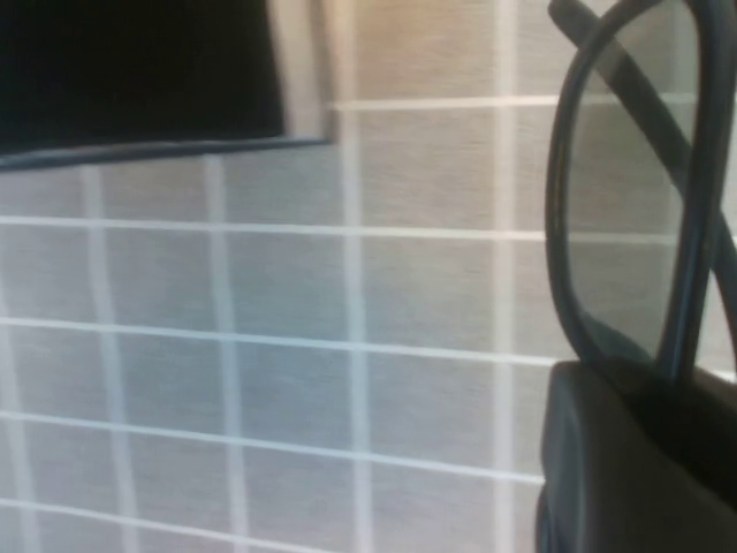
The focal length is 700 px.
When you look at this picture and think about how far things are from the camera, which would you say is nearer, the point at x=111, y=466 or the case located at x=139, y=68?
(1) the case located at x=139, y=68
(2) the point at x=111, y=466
1
